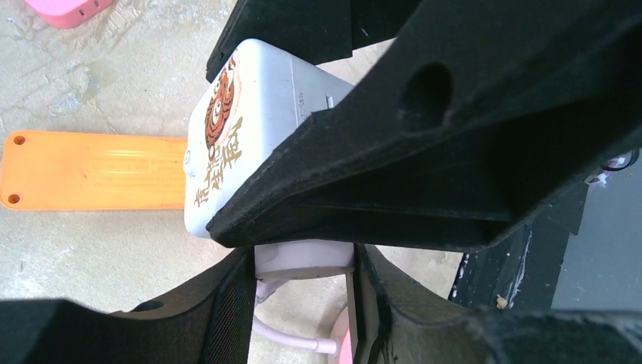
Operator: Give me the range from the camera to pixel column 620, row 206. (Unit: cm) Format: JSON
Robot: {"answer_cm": 39}
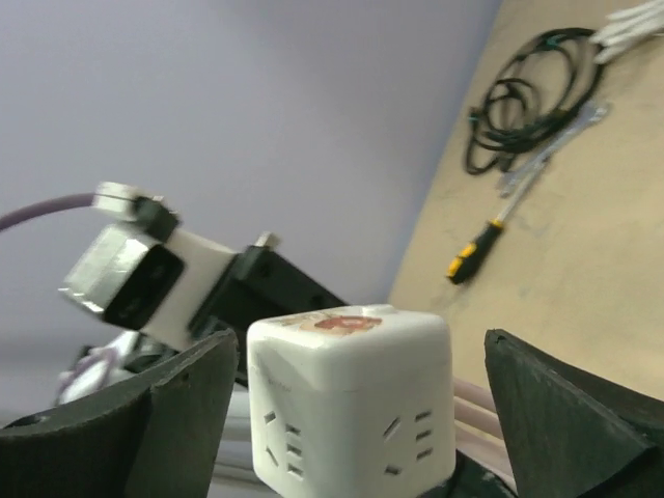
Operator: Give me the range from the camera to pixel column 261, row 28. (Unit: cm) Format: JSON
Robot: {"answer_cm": 74}
